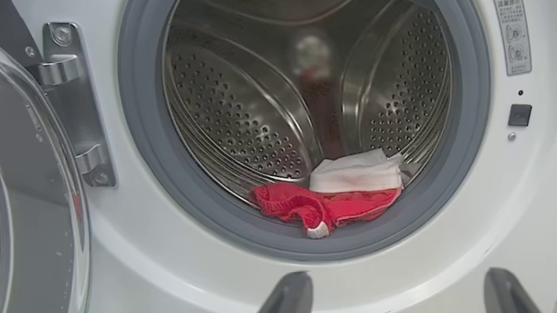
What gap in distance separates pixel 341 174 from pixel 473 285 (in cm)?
21.6

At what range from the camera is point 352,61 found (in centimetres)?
74.2

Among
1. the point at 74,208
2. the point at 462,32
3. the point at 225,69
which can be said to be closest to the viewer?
the point at 74,208

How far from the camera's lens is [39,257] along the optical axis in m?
0.30

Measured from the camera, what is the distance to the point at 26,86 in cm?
25.3

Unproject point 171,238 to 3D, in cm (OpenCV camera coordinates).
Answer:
(-10.4, 8.4, 47.4)

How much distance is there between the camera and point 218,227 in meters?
0.47

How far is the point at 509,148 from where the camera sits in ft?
1.36

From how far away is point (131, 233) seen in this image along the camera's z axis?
0.47 meters

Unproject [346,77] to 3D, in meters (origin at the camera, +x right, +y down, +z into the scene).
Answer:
(0.114, -0.131, 0.756)

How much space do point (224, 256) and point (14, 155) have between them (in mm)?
239

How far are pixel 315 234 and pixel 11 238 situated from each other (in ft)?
0.89

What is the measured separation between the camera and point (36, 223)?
296 mm

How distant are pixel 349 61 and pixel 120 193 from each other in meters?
0.43

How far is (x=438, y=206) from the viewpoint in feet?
1.45

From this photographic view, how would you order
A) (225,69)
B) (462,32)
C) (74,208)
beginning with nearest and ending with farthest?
(74,208) < (462,32) < (225,69)

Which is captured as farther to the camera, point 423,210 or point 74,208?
point 423,210

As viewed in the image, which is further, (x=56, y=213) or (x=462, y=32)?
(x=462, y=32)

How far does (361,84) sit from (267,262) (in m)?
0.38

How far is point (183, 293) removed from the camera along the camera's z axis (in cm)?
48.2

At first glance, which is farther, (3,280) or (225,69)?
(225,69)

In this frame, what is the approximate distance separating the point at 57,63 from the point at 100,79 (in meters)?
0.04

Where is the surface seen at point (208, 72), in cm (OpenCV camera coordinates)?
(-9.9, -12.3, 73.1)
